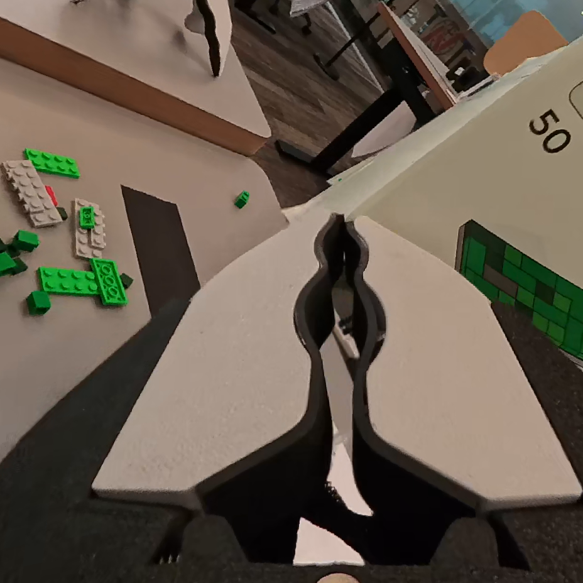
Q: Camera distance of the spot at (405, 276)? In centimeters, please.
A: Depth: 10.0 centimeters.
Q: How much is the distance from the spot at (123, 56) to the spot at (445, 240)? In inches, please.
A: Best guess: 15.9 inches.
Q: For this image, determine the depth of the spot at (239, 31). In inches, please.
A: 107.9 inches, roughly.
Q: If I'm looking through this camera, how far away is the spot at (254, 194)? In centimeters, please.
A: It's 51.9 centimeters away.
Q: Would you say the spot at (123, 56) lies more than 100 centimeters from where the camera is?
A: nope
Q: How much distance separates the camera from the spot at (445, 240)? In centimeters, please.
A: It's roughly 12.6 centimeters from the lens.
